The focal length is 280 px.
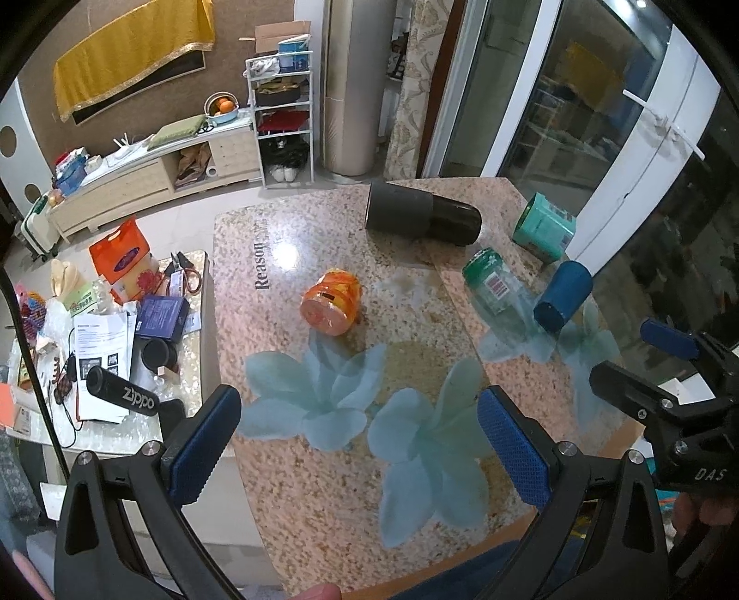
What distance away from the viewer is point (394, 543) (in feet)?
0.773

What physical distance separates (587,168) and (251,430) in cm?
315.2

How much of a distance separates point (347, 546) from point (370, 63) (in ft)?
5.638

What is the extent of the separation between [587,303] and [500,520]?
1.375 feet

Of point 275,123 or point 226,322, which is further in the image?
point 275,123

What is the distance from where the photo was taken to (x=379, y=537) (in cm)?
24.0

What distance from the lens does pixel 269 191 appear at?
62.01 inches

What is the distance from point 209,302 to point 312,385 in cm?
57.0

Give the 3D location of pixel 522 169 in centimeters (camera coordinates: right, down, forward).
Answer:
(123.0, -106.6, 175.9)

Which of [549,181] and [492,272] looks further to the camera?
[549,181]

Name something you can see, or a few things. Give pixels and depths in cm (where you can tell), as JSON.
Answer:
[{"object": "teal can", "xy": [545, 226], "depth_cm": 39.3}, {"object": "granite table", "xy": [324, 485], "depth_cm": 26.6}, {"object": "large black flask", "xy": [423, 215], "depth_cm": 38.7}, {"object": "glass door", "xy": [647, 139]}, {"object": "orange jar", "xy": [333, 303], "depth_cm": 30.2}, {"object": "green lid", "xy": [482, 265], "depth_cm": 36.1}]

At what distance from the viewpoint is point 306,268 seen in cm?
40.1

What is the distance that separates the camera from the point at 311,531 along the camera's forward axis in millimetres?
238

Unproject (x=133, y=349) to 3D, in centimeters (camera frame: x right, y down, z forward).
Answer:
(-61.0, 11.2, 56.5)

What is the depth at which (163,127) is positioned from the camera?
117.2cm

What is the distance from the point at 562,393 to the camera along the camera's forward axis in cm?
33.6

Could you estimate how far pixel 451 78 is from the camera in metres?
1.093

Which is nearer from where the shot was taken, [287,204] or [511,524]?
[511,524]
